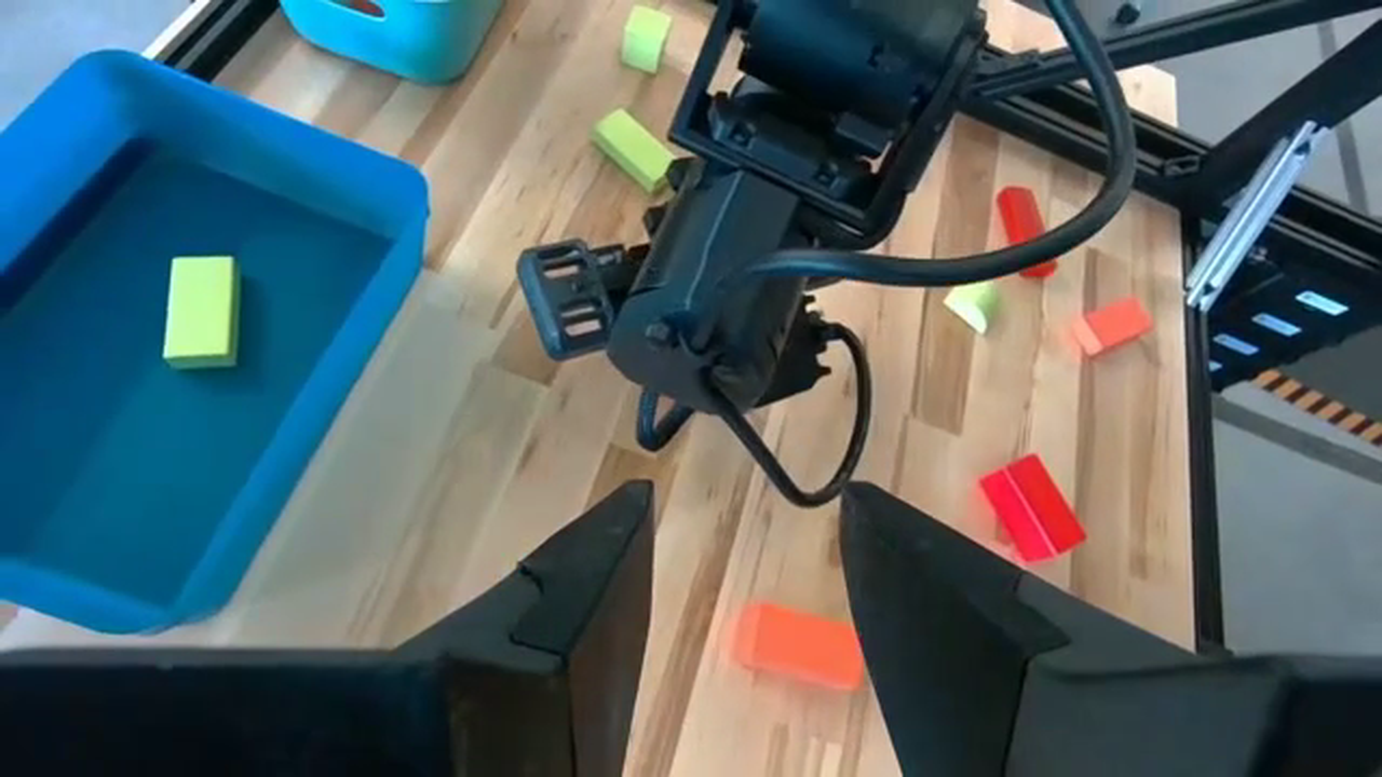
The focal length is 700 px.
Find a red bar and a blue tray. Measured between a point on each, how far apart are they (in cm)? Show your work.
Red bar: at (1033, 510), depth ≈ 43.0 cm
Blue tray: at (160, 171), depth ≈ 40.9 cm
Offset across the image ≈ 56.3 cm
Depth offset = 43.0 − 40.9 = 2.1 cm
Distance = √(offset across the image² + depth offset²) = √(56.3² + 2.1²) = 56.3 cm
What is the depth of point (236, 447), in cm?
36.3
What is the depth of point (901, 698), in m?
0.084
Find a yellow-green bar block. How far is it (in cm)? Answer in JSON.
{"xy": [644, 46], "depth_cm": 52.0}
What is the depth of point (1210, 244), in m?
0.584
